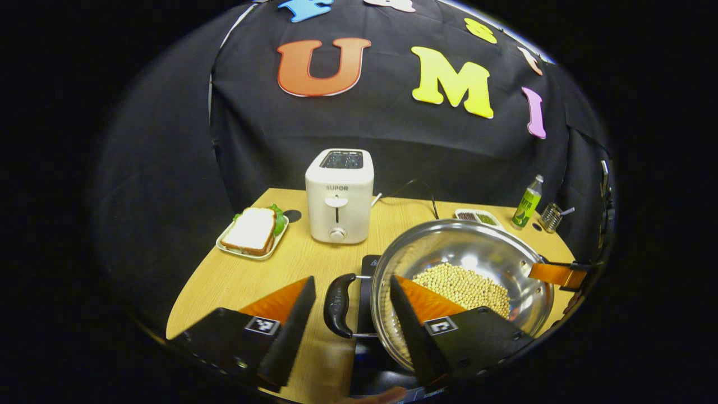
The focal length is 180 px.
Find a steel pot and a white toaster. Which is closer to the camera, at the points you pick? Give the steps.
Steel pot: at (477, 252), depth ≈ 22.1 cm
White toaster: at (339, 196), depth ≈ 29.6 cm
Comparison: 22.1 < 29.6
Closer: steel pot
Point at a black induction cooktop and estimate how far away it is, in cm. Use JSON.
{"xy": [367, 268], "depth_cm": 25.5}
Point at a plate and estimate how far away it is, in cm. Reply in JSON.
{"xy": [261, 257], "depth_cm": 27.7}
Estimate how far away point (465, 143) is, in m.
0.572
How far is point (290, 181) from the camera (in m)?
0.658
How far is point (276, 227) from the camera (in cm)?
34.1
